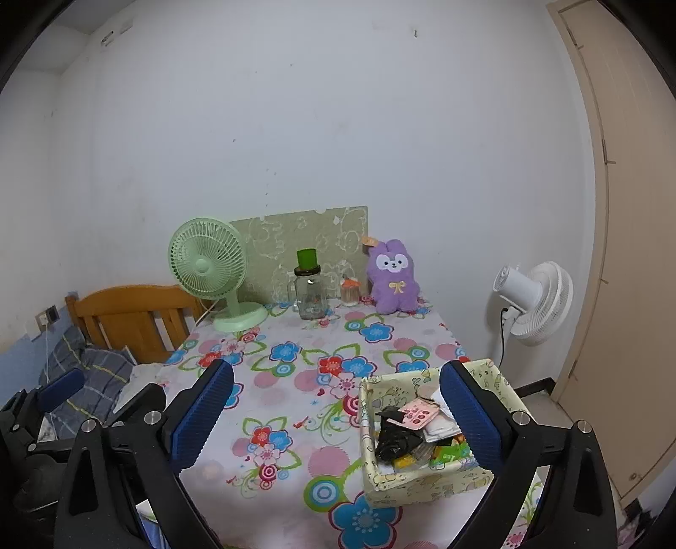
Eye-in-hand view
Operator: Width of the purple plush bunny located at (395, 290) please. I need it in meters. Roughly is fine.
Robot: 0.12
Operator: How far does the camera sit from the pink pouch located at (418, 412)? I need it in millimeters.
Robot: 267
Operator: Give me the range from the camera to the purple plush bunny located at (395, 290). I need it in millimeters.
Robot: 684
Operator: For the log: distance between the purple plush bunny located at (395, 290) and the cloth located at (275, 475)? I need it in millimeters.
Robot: 531
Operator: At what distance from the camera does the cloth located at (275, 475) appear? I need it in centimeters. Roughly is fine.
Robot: 28
